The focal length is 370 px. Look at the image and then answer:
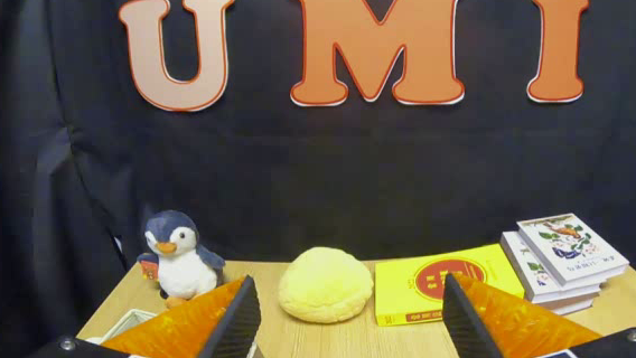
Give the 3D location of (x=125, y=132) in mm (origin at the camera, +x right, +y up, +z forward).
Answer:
(-508, 123, 869)

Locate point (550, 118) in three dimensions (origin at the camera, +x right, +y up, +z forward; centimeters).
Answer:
(53.6, 14.7, 71.7)

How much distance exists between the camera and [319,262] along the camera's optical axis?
0.639 meters

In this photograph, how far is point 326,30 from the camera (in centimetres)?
68.2

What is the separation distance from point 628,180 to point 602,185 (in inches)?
3.78

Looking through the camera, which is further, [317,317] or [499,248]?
[499,248]

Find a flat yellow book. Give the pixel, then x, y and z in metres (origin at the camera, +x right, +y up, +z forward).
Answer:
(432, 281), at (0.211, -0.229, 0.651)

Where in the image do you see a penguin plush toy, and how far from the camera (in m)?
(179, 255), 0.634 m

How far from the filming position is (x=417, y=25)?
25.82 inches

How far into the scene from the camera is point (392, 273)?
2.308 ft

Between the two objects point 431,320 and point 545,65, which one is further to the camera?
point 545,65

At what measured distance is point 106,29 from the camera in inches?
29.77

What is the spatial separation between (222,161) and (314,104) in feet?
0.880

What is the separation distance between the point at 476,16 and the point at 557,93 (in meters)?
0.282

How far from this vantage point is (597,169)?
0.762 meters

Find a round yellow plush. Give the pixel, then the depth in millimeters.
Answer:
(325, 283), 599 millimeters

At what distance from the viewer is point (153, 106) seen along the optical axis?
81.4cm

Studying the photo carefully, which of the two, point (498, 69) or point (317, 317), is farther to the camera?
point (498, 69)

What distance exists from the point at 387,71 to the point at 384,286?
491mm

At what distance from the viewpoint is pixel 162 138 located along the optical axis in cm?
84.3
